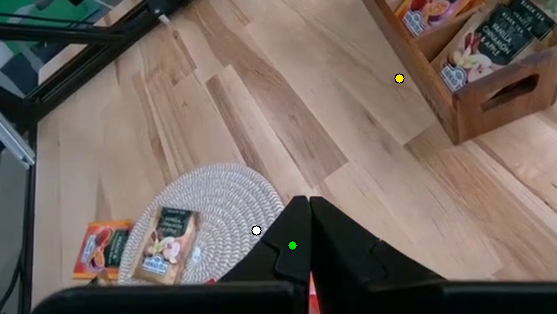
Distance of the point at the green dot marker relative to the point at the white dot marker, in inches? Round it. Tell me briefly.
About 10 inches, straight-line.
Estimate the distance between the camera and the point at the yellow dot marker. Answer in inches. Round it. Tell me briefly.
13 inches.
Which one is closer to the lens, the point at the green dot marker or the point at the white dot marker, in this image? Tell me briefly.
The point at the green dot marker is nearer.
